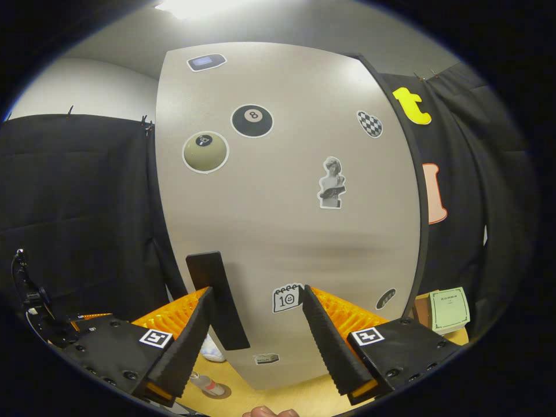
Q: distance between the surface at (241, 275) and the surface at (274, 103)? approx 21.6 centimetres
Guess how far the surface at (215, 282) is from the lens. Looks like 13.8 centimetres.
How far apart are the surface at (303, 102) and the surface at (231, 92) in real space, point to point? It's about 8.7 centimetres.
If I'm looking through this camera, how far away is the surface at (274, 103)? Roughly 18.0 centimetres from the viewpoint.
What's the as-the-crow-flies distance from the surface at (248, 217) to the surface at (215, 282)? The distance is about 7.5 centimetres.
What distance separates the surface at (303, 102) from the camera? The depth is 19.0 centimetres.
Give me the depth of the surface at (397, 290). It's 24.7 centimetres away.
